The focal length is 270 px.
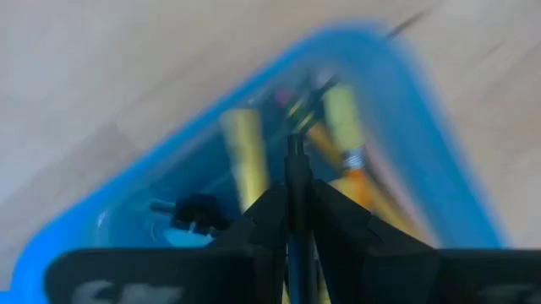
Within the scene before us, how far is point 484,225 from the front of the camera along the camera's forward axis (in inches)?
6.02

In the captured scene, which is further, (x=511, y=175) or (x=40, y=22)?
(x=511, y=175)

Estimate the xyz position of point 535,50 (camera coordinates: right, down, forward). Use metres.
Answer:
(0.137, -0.052, 0.139)

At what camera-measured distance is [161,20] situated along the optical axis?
105 mm

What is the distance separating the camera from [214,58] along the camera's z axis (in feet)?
0.364

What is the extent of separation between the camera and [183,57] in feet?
0.356

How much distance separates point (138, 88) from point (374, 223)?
0.097 m

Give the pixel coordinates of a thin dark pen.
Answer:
(294,182)

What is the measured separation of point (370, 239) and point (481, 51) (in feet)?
0.419

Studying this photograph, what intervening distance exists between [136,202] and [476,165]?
0.170 metres

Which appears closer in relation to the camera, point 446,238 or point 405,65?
point 405,65

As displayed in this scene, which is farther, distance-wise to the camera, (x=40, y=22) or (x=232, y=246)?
(x=40, y=22)

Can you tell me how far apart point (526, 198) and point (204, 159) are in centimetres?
18.1

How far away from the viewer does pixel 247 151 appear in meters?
0.117

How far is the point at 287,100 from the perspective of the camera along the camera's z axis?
12.1 cm

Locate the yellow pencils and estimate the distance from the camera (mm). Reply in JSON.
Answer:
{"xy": [245, 160], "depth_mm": 117}

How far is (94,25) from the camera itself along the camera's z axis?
0.331ft

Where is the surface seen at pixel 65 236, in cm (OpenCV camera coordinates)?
(-8.2, 3.4, 11.0)

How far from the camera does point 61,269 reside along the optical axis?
34mm
